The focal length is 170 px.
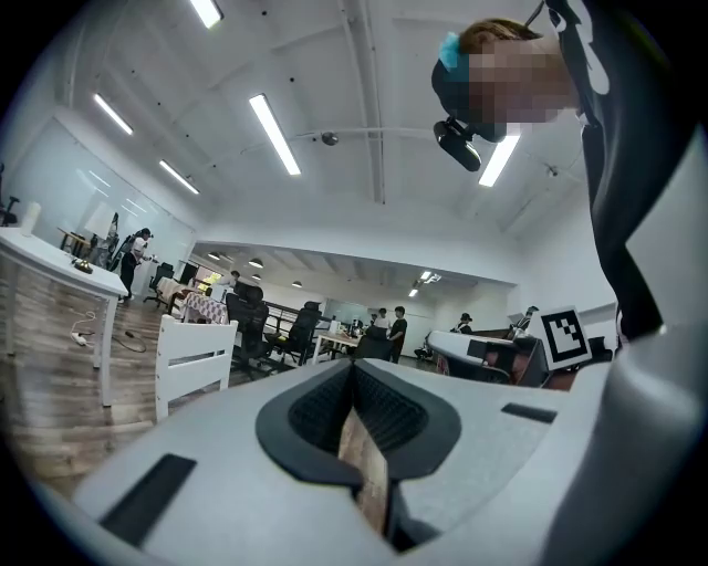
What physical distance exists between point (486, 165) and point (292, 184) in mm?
3604

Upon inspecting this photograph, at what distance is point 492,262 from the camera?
2.520m

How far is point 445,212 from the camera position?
291.2 centimetres

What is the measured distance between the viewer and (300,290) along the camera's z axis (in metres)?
5.879

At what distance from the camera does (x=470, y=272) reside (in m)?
2.569

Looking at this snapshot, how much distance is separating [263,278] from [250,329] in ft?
17.345

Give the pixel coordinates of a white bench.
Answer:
(68, 272)

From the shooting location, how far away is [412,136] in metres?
1.836

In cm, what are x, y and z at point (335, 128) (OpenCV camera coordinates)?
(-25.0, -229.7, 203.4)

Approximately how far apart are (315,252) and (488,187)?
324.8 centimetres

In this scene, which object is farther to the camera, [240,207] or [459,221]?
[240,207]

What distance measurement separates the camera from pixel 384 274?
5.351m

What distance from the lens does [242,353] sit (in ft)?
4.803

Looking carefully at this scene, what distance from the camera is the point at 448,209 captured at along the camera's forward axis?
9.563 ft

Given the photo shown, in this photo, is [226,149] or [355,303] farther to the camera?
[355,303]

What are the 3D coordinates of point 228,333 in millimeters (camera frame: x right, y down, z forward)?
(-497, 219, 565)

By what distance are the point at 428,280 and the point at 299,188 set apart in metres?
4.388

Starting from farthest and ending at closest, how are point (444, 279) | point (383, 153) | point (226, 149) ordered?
point (444, 279) > point (226, 149) > point (383, 153)
